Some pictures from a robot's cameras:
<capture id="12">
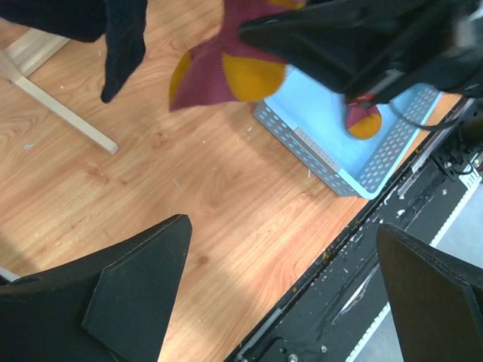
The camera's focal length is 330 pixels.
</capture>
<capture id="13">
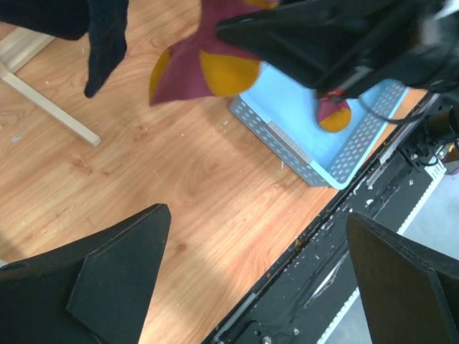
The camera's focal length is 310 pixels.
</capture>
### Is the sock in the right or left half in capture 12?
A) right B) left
A) right

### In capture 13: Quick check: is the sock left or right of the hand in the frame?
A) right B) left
A) right

